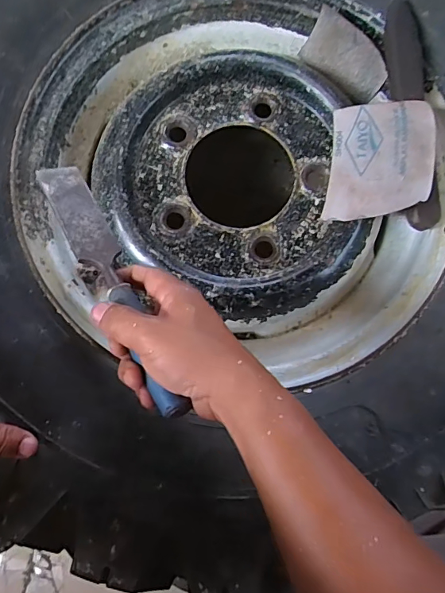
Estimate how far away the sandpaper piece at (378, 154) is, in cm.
43.4
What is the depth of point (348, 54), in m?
0.491
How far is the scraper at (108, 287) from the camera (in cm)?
35.3
